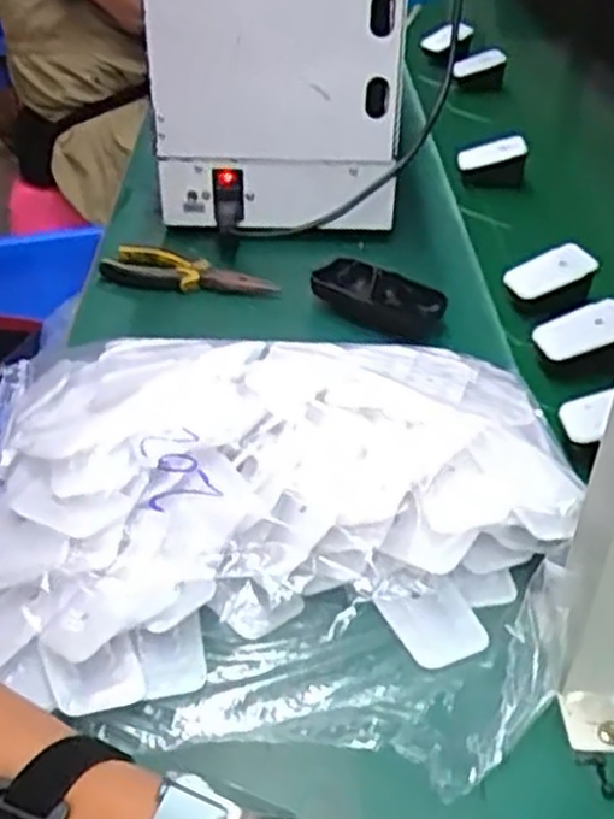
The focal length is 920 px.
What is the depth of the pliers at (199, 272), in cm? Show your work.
Edges: (99, 264), (278, 286)
Real span parallel to the image plane: about 15.5 cm
Span in pixels = sqrt((278 - 99)^2 + (286 - 264)^2) = 180 px
Depth = focal length * real span / span in pixels = 920 * 15.5 / 180 = 79.2 cm
